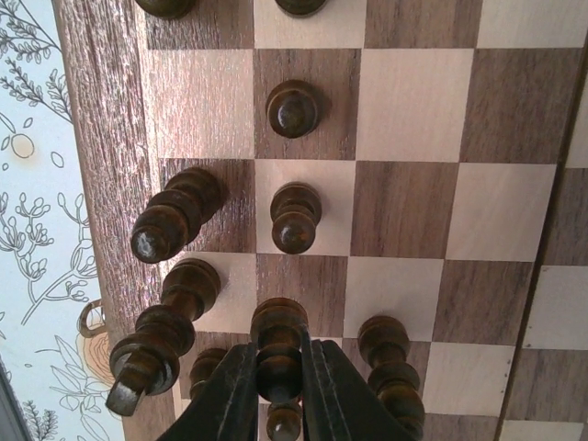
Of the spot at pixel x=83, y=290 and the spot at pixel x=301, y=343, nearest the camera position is the spot at pixel x=301, y=343.
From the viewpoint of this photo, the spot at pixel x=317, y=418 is 0.064 meters away.
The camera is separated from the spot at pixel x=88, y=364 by 0.175 meters.
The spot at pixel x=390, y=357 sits 0.117 meters from the camera.
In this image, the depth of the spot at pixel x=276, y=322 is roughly 0.103 meters.
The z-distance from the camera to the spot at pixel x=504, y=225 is 0.122 meters.
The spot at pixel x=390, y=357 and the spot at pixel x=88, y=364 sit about 0.137 meters from each other.
